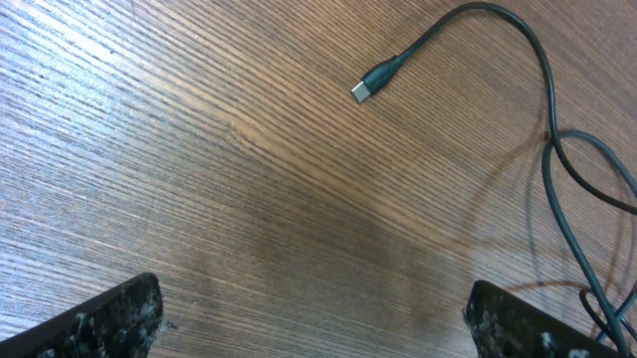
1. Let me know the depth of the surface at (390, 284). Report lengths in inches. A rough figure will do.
7 inches from the camera.
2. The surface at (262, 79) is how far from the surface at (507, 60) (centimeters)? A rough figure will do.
Looks like 15 centimeters.
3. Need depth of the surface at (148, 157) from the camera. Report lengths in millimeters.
I'd say 132 millimeters.
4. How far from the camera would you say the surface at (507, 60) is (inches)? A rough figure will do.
The depth is 7 inches.
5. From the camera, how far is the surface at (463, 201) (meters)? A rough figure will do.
The depth is 0.19 meters.
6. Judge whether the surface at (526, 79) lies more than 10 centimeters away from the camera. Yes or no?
yes
